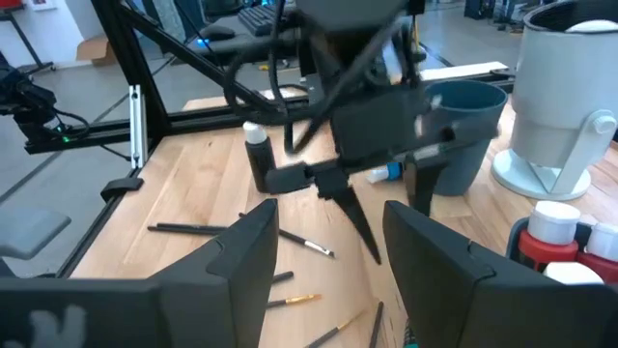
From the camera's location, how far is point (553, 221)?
8.29 inches

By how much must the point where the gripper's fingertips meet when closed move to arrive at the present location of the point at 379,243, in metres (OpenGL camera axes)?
(0.070, -0.055, -0.232)

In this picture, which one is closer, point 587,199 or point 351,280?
point 351,280

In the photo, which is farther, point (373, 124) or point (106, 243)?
point (106, 243)

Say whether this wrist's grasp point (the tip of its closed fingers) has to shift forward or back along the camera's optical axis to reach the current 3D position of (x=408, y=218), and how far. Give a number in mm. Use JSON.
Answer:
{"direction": "back", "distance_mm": 20}

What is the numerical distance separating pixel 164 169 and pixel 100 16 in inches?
10.23

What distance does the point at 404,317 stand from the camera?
272 mm

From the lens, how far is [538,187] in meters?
0.367

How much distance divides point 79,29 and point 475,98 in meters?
5.408

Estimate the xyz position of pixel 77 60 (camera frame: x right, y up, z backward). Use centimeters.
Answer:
(-324.3, 163.6, -439.9)

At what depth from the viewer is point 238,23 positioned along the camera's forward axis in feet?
3.693

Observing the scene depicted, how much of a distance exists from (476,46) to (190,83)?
308.6cm

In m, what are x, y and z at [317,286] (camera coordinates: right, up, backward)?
(0.011, -0.109, -0.307)

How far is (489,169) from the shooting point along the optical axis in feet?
1.385

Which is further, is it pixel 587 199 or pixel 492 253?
pixel 587 199

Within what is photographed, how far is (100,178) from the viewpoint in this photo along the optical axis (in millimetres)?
2125

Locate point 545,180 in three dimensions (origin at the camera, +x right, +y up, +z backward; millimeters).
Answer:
(279, -5, -362)

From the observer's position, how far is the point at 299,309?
0.950 ft

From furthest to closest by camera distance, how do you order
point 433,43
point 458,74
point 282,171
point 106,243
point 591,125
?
point 433,43 > point 458,74 > point 106,243 > point 591,125 > point 282,171

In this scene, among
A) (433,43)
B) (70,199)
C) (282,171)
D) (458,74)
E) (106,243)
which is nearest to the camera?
(282,171)

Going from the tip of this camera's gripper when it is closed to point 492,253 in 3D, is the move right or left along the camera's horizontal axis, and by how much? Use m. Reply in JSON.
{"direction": "right", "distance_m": 0.031}

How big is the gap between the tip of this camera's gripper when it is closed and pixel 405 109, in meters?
0.113

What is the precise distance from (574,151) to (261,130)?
0.339 m

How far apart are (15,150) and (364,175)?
342.9 centimetres

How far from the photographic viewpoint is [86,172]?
2213 millimetres

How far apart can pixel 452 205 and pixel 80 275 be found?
0.441 meters

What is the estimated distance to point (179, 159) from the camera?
0.543 metres
